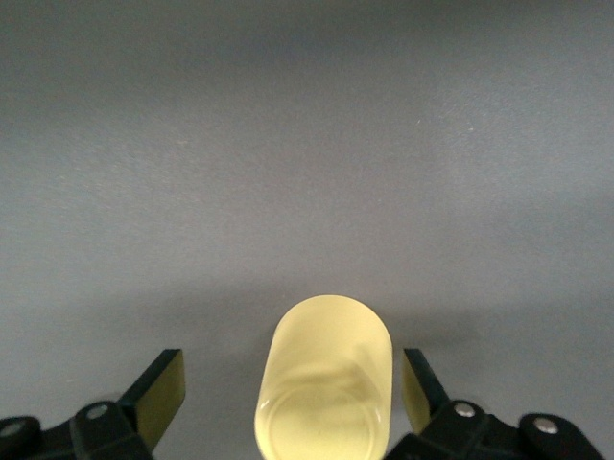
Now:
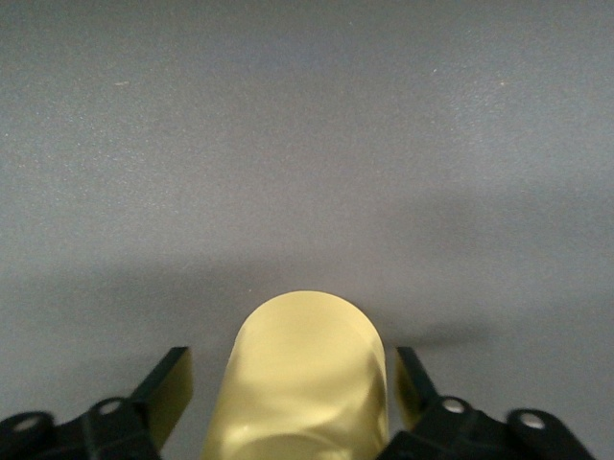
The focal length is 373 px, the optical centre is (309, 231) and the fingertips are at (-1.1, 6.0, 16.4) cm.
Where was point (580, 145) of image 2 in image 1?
[537, 172]
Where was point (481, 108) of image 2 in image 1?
[456, 148]
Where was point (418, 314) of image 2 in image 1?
[418, 312]
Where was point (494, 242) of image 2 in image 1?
[473, 251]
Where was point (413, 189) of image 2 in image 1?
[407, 212]
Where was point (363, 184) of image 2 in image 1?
[368, 210]
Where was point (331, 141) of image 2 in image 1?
[342, 178]
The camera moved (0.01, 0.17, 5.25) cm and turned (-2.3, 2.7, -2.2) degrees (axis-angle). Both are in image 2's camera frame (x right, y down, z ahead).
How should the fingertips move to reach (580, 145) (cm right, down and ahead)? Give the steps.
In image 1: (537, 172)
Lens distortion: small
With the camera's turn undone = (537, 172) rotated by (2.3, -2.7, 2.2) degrees = (517, 167)
Disparity in x = 517 - 580 = -63 px
Pixels from centre = 517 - 309 = 208 px
Depth = (focal length · move right - pixels from centre · move ahead) / disparity = (373 · 0.01 - 208 · 5.25) / (-63) = (3.73 - 1092) / (-63) = -1088.27 / (-63) = 17.3 cm
Right of the camera ≈ 12.8 cm
Down from the camera ≈ -4.1 cm
From the fingertips = (right, down, depth) - fingertips = (12.8, -4.1, 17.3) - (-1.1, 6.0, 16.4) = (13.9, -10.1, 0.9) cm
Would the fingertips close on that exact spot? no
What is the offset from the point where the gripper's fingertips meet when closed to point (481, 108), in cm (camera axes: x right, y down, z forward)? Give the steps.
In image 1: (456, 148)
Lens distortion: small
With the camera's turn undone = (456, 148) rotated by (2.3, -2.7, 2.2) degrees = (441, 139)
Disparity in x = 441 - 481 = -40 px
Pixels from centre = 441 - 309 = 132 px
Depth = (focal length · move right - pixels from centre · move ahead) / disparity = (373 · 0.01 - 132 · 5.25) / (-40) = (3.73 - 693) / (-40) = -689.27 / (-40) = 17.2 cm
Right of the camera = (x - centre x) · depth / focal length = (481 - 309) · 17.2 / 373 = 7.9 cm
Down from the camera = (y - centre y) · depth / focal length = (108 - 231) · 17.2 / 373 = -5.7 cm
From the fingertips = (right, down, depth) - fingertips = (7.9, -5.7, 17.2) - (-1.1, 6.0, 16.4) = (9.0, -11.7, 0.8) cm
Would the fingertips close on that exact spot? no
